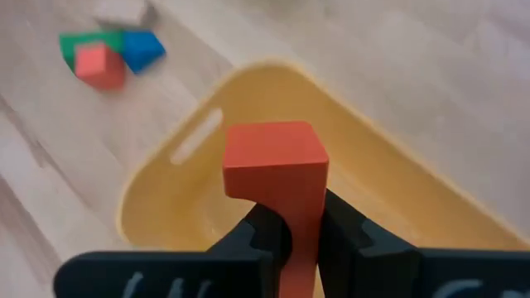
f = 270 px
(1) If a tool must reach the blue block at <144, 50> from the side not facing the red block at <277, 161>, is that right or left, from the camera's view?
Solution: left
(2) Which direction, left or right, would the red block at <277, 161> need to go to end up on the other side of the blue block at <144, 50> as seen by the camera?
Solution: left
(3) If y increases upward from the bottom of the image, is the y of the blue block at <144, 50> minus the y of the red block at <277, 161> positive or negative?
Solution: positive
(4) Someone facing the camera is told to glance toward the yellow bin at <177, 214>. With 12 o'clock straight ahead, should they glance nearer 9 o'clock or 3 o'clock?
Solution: 3 o'clock
